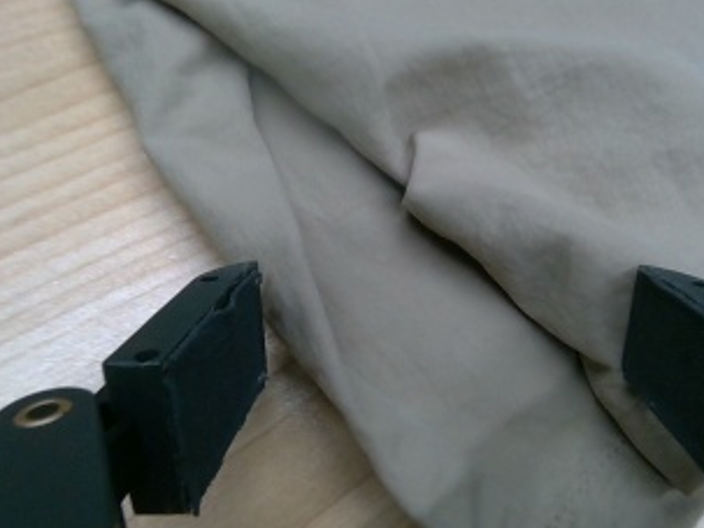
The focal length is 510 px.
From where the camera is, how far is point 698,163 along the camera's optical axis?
0.413ft

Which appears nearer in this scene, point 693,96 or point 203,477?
point 203,477

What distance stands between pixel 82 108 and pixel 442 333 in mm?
114

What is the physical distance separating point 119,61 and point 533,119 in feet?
0.36

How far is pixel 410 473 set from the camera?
8.9 cm

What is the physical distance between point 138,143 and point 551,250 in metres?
0.10

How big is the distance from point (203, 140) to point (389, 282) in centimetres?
5.5

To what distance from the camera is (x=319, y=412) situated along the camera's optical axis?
0.10m

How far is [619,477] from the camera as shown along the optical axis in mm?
91

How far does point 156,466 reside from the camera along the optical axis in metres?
0.07

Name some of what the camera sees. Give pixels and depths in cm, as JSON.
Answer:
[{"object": "shorts", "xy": [551, 126], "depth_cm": 12.5}]

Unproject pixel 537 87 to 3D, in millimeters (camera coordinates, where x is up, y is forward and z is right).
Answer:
(45, 125, 48)

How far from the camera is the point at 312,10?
0.13 metres

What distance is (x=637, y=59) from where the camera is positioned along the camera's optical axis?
0.14 m

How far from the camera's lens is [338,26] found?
12.8 cm

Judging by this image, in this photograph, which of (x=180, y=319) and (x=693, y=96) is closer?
(x=180, y=319)

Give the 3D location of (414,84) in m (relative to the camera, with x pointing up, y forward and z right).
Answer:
(0.044, 0.124, 0.016)

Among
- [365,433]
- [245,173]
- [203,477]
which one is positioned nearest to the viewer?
[203,477]
